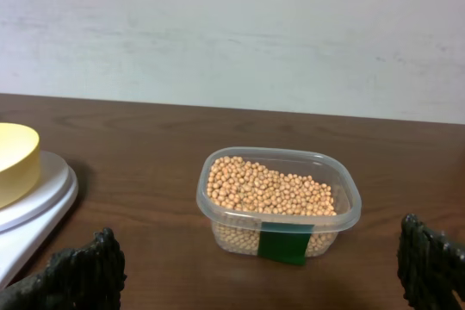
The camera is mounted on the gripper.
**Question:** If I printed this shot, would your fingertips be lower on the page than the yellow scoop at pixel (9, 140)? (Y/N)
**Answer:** Y.

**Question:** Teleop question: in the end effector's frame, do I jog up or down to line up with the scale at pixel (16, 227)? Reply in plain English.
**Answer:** It's down in the gripper's frame.

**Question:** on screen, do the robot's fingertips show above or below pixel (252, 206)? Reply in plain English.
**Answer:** In the photo, the robot's fingertips are below pixel (252, 206).

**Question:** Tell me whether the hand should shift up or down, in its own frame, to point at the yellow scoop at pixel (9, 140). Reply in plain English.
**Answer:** Shift down.

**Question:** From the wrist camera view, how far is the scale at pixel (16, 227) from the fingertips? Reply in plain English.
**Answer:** I'd put it at 289 mm.

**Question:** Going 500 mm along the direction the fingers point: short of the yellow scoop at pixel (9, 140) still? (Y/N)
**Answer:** N

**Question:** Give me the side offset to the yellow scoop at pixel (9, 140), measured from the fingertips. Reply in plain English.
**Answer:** That's 274 mm to the left.

